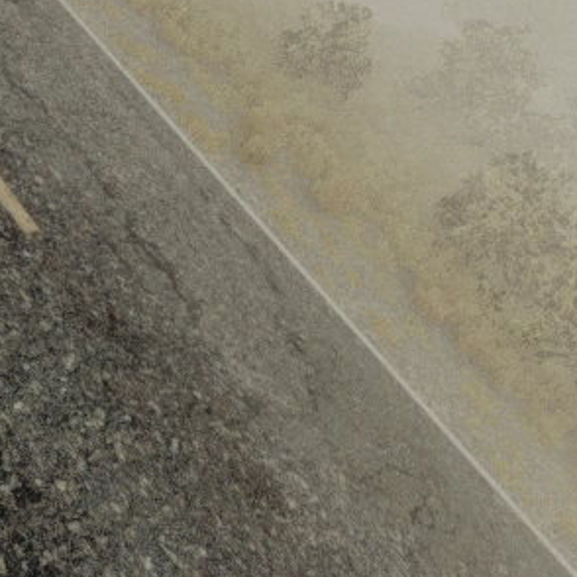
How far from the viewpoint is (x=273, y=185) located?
391 inches

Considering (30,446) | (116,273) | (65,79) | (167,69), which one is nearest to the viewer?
(30,446)

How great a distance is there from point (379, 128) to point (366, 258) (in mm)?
6741

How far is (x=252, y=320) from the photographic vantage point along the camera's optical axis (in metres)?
6.88

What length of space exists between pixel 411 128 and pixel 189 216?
10873 millimetres

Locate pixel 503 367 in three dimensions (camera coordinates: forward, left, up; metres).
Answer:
(10.11, -3.15, -1.14)

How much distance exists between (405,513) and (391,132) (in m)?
11.2

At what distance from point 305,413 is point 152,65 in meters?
6.69

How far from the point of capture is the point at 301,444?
6.09m

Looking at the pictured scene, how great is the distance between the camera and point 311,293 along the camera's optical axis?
8.21 meters

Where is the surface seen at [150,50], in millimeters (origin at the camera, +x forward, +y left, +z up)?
(10509, 2455, 4213)

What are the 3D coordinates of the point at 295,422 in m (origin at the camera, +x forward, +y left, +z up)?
(6.24, -0.02, -1.27)

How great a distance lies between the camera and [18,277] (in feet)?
16.7

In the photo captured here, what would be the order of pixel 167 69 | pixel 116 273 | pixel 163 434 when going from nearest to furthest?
pixel 163 434
pixel 116 273
pixel 167 69

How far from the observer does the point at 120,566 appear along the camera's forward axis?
418 cm

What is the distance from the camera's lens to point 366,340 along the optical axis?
835 cm

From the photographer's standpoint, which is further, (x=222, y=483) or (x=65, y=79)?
(x=65, y=79)

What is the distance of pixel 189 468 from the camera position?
5034 millimetres

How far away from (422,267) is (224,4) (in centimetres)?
749

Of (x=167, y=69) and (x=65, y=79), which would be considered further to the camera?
(x=167, y=69)

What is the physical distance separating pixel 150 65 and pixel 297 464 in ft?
23.6

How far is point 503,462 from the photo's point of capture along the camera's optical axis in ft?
27.9

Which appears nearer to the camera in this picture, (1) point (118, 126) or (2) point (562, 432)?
(1) point (118, 126)
